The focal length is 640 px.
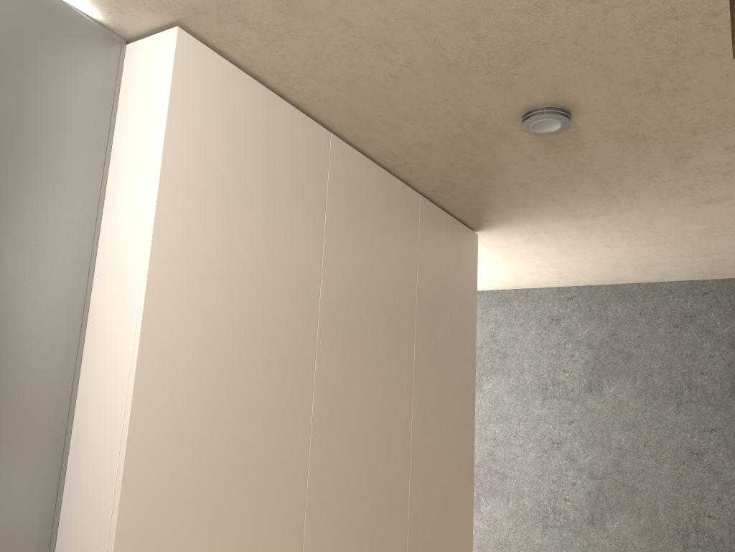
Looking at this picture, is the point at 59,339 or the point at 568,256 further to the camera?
the point at 568,256

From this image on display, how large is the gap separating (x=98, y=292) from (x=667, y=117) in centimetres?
200

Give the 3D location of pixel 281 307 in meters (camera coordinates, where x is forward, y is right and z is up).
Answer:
(2.18, -0.30, -0.11)

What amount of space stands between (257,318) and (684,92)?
159 cm

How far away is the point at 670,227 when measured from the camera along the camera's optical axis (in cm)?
357

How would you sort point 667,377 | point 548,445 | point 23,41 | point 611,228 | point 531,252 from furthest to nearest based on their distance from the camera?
1. point 548,445
2. point 667,377
3. point 531,252
4. point 611,228
5. point 23,41

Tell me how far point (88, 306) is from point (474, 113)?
1462mm

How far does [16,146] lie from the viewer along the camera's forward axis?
159 centimetres

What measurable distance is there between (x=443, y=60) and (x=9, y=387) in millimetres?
1521

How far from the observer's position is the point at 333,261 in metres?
2.48

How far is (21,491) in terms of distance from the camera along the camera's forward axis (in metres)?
1.58

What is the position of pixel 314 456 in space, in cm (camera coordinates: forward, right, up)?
(230, -19, -65)

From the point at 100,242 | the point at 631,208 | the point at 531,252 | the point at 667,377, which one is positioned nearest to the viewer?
the point at 100,242

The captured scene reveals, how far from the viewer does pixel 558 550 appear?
4.95 meters

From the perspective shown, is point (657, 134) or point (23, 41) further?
point (657, 134)

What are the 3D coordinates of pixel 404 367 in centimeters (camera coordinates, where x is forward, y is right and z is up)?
(294, 17, -42)

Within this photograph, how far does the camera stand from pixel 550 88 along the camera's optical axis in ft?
6.98

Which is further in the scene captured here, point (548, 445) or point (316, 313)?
point (548, 445)

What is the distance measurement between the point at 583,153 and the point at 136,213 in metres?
1.79

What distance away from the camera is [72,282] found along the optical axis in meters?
1.75

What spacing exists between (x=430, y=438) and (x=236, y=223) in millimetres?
1635

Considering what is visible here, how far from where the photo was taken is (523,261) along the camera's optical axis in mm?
4552

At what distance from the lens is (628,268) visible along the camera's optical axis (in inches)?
180
